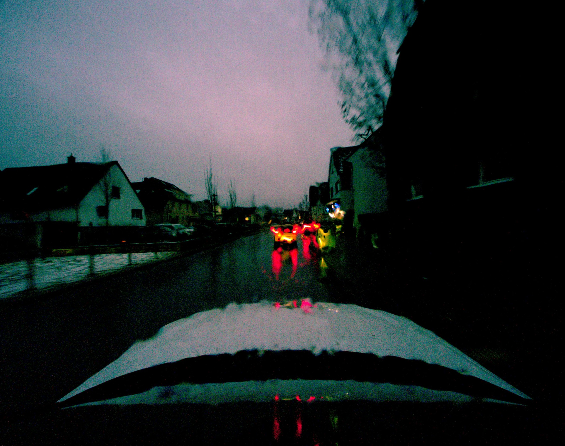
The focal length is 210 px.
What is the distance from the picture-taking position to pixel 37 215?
70.0 ft

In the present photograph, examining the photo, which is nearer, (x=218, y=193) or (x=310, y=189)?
(x=218, y=193)

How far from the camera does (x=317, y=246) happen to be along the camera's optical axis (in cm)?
1327

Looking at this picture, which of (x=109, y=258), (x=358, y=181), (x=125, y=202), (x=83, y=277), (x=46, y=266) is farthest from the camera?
(x=125, y=202)

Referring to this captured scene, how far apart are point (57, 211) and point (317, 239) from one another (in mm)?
26608

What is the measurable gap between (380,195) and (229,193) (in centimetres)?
1644

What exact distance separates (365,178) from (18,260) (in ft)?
71.1

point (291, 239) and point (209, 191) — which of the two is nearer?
point (291, 239)

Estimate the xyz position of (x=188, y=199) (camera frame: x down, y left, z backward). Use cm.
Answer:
(-529, 2346, -5079)

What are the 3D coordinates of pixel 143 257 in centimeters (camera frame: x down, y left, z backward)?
(163, 649, -963)

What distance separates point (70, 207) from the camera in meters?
21.0

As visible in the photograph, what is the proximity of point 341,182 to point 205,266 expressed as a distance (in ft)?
62.1

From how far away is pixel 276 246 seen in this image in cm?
1415

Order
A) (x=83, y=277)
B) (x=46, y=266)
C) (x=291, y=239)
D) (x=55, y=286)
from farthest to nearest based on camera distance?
(x=291, y=239) → (x=46, y=266) → (x=83, y=277) → (x=55, y=286)

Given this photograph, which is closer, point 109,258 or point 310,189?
point 109,258

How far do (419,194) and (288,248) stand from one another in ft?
26.5

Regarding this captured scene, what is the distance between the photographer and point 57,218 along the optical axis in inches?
833

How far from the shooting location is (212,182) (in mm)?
18827

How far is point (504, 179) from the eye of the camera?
587cm

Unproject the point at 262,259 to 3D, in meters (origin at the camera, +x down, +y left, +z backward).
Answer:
(1.58, 1.01, -9.04)

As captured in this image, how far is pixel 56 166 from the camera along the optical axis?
25.5 m

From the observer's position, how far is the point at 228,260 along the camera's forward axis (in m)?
8.84

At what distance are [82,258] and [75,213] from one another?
15909 millimetres
